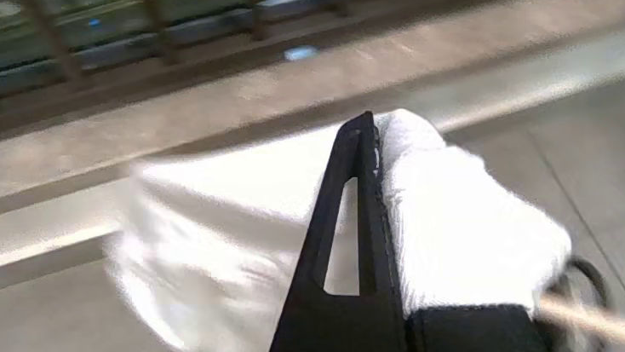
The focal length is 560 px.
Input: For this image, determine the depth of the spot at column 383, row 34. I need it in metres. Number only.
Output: 0.84
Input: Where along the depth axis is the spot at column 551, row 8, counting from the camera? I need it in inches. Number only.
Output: 33
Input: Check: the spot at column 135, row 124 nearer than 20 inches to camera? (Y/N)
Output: N.
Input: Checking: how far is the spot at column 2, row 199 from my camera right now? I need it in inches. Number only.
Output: 30
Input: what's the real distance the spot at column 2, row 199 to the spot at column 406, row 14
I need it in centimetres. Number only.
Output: 63
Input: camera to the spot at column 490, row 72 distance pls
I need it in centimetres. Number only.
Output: 90
